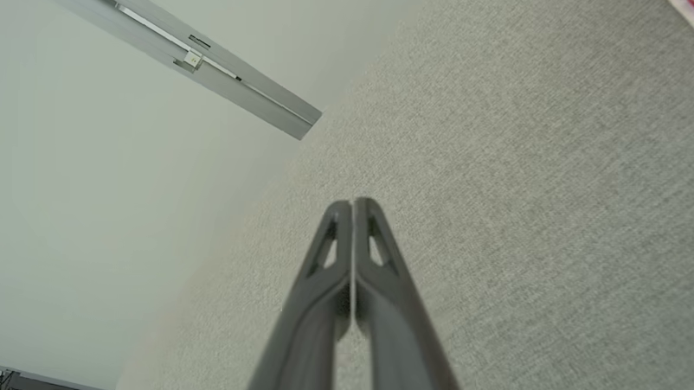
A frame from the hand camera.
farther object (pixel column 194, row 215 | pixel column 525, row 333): Pixel column 194, row 215.
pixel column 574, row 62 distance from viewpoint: 20.0 centimetres.
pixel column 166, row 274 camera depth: 99.1 centimetres.
